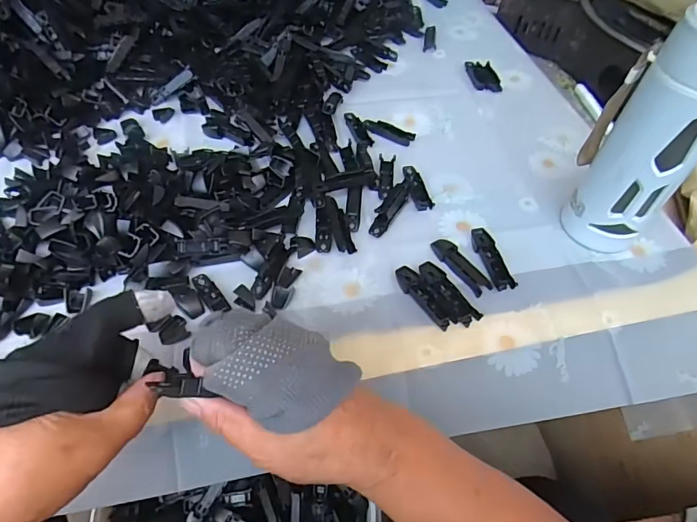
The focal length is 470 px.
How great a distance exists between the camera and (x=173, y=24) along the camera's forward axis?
623 millimetres

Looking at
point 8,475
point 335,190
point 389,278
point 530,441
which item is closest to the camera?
point 8,475

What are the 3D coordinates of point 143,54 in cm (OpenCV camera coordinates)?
(-25.4, -25.6, 58.3)

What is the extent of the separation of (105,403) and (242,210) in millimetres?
236

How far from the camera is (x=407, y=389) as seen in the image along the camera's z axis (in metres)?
0.379

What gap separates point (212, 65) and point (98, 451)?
1.629 feet

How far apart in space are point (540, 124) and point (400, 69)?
197 mm

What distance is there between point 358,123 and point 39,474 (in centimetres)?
45.1

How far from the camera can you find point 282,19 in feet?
2.056

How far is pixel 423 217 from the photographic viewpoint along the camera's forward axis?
476 mm

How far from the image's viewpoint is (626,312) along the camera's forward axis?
0.410 meters

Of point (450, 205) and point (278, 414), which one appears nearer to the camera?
point (278, 414)

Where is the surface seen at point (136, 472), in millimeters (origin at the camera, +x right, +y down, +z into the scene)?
(-150, 150, 333)

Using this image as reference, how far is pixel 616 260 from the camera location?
45.5 centimetres

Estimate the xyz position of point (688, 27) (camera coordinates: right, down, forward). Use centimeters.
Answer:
(23.5, -16.1, 32.4)

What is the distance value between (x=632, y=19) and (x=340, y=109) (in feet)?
1.642

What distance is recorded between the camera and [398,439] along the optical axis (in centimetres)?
26.2

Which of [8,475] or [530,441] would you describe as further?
[530,441]

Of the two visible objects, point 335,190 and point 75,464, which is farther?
point 335,190

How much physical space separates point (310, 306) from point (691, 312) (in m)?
0.336

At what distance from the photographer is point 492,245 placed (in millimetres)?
446

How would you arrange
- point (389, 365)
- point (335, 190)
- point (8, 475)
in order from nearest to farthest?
point (8, 475)
point (389, 365)
point (335, 190)

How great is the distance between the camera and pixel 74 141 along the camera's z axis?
51.3 centimetres
